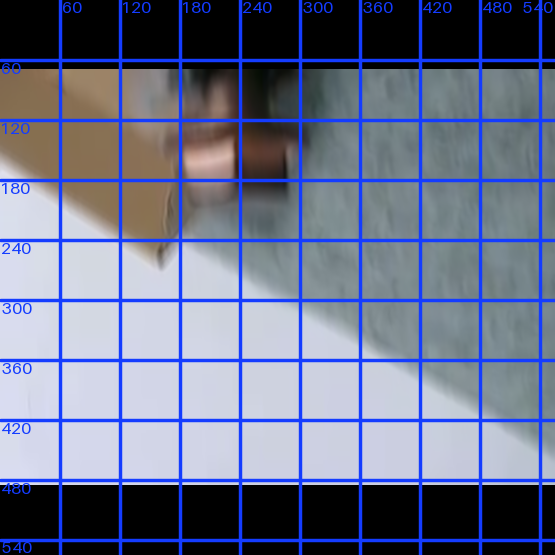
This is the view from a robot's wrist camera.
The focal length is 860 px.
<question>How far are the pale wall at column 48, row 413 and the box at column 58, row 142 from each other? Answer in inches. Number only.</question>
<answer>5.2</answer>
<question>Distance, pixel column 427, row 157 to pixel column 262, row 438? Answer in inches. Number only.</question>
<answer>7.0</answer>
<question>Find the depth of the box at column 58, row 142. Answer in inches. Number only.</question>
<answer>14.9</answer>
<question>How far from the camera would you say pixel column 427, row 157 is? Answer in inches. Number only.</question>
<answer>12.2</answer>
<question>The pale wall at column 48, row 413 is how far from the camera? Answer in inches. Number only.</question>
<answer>16.4</answer>
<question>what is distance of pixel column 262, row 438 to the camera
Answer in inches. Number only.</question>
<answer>16.7</answer>
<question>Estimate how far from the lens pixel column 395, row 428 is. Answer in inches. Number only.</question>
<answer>17.1</answer>
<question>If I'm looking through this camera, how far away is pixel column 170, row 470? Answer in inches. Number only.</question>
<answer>16.2</answer>
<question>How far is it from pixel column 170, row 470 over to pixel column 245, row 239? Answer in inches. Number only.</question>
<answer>4.6</answer>
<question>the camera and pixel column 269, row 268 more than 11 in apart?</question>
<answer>Yes</answer>
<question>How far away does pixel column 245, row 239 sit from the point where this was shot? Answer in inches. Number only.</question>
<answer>17.1</answer>
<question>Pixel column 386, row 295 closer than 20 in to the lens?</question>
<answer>Yes</answer>
